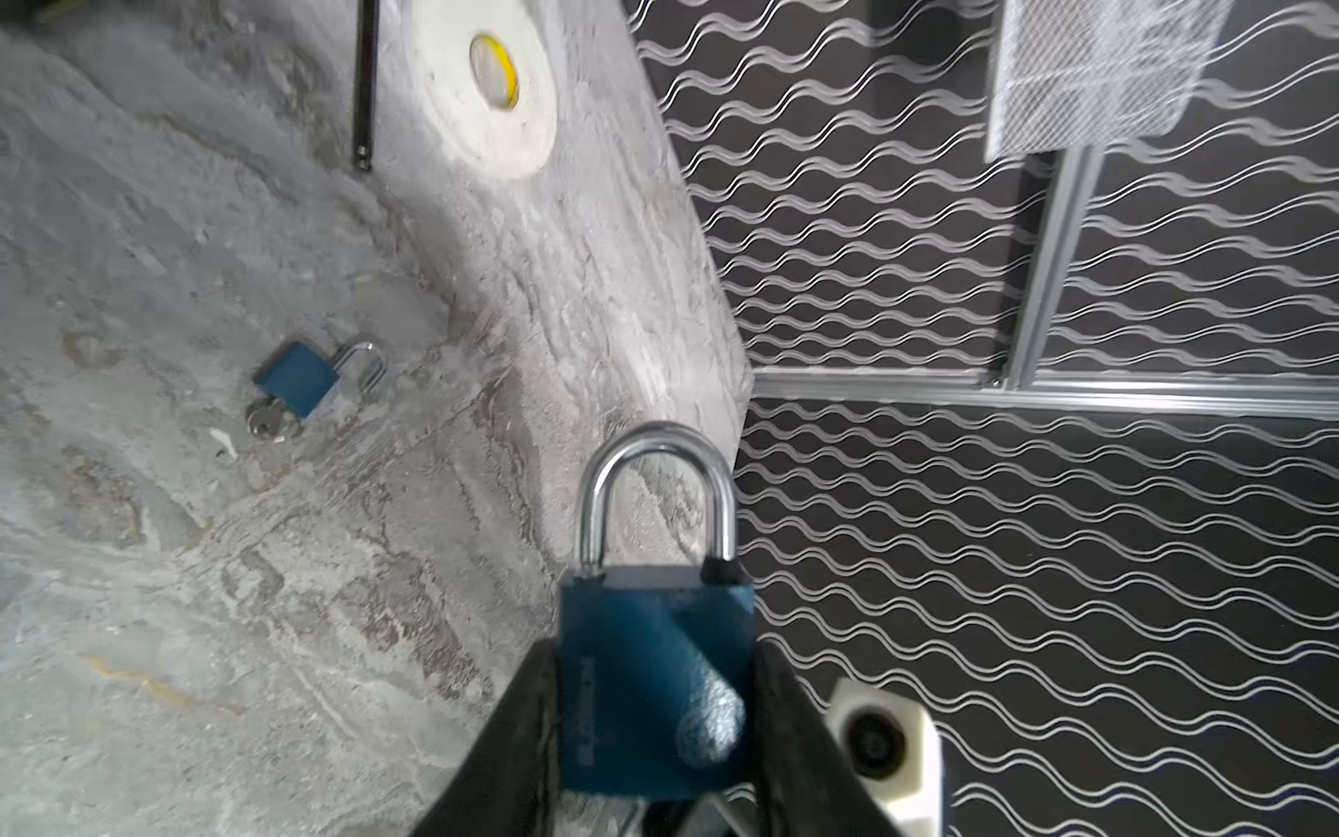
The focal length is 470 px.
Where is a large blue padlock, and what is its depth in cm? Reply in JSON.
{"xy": [653, 626], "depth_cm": 8.2}
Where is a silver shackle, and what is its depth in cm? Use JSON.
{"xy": [662, 437], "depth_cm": 8.7}
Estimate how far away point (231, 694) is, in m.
0.206
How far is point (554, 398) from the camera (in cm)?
38.4
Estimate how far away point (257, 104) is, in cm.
20.6
